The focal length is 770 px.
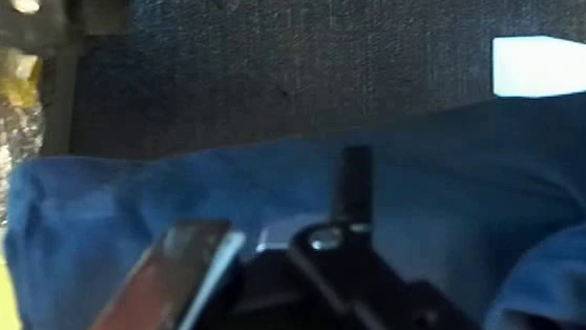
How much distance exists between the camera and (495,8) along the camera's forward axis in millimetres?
990

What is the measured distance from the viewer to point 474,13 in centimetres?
98.9

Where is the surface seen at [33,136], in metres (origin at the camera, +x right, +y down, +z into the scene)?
(-0.234, -0.028, 0.745)

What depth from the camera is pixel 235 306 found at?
115mm

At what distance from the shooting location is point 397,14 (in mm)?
983

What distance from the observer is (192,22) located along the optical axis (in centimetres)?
96.8

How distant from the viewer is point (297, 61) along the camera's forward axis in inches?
38.90

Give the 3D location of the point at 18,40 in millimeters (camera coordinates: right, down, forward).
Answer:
(-70, -32, 208)

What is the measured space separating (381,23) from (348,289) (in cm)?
90.8

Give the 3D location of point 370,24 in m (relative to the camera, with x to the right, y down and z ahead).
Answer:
(0.100, -0.182, 0.984)

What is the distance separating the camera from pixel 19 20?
206mm

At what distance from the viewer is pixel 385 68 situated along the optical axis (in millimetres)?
998

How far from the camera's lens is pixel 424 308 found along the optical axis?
0.099 meters
